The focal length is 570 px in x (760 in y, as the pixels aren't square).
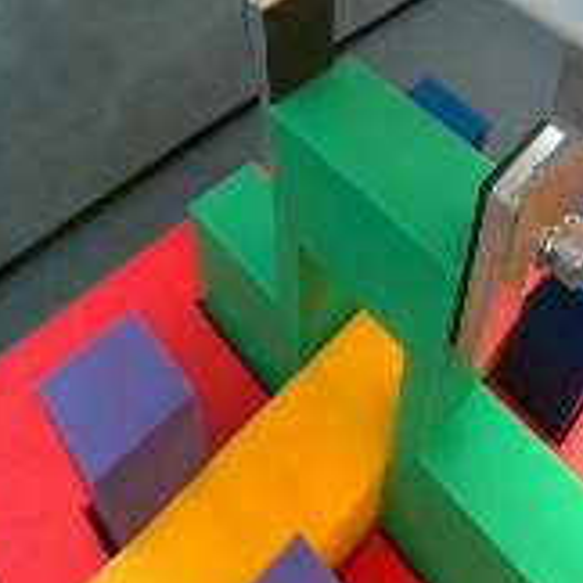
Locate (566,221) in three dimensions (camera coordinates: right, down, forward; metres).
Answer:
(0.052, -0.010, 0.103)

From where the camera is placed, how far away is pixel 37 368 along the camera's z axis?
0.221 metres

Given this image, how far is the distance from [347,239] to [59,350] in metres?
0.134

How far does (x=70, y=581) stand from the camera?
0.179m

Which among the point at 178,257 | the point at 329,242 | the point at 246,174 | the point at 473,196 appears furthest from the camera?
the point at 178,257

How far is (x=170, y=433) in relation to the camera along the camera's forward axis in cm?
15.0

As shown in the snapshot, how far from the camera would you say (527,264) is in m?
0.106

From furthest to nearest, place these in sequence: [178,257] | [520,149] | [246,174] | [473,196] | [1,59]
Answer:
[1,59], [178,257], [246,174], [473,196], [520,149]

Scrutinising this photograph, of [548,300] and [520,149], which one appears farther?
[548,300]

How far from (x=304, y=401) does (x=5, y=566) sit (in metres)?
0.102

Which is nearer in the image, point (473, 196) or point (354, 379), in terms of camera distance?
point (473, 196)

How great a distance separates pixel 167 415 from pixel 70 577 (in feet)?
0.222

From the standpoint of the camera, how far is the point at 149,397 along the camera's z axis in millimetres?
148

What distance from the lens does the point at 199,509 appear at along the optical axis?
0.160 meters

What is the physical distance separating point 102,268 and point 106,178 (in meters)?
0.044

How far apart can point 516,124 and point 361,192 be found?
11.79 inches

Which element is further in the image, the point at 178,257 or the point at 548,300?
the point at 178,257

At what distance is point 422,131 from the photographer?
0.145 m

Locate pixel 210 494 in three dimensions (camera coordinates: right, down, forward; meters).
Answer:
(-0.023, 0.044, 0.162)

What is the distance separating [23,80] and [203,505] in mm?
238

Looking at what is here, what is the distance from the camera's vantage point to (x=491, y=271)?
110mm

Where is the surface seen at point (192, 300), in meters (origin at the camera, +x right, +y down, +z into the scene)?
(-0.040, 0.003, 0.237)

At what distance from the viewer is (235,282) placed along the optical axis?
212 mm
